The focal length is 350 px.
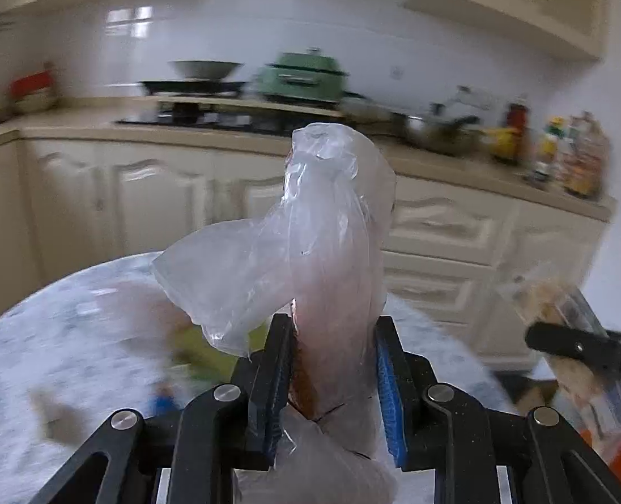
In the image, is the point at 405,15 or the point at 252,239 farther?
the point at 405,15

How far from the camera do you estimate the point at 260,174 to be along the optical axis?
0.905 m

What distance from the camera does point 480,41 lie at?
3.704 ft

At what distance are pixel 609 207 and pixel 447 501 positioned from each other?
1188 mm

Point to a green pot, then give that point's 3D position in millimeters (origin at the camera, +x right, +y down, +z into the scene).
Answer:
(306, 72), at (-15, -470, 865)

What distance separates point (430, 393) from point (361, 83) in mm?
1395

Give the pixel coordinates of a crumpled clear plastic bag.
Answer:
[323,236]

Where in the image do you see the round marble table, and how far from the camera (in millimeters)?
(45,350), 265 millimeters

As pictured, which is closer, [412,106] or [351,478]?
[351,478]

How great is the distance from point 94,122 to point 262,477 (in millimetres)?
1168

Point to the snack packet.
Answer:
(556, 310)

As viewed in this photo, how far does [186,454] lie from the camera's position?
5.7 centimetres

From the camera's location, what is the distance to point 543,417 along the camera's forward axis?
0.062 metres

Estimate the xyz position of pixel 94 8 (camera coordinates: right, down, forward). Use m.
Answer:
(-1.080, -1.157, 1.216)

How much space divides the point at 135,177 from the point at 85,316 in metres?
0.743

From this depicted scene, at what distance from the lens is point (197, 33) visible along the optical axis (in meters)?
1.257

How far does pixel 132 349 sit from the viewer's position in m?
0.299

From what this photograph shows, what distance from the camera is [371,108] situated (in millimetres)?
1260

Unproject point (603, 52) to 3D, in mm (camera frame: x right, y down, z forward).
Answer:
(1014, -674, 783)

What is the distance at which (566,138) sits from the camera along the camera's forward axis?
87.6cm
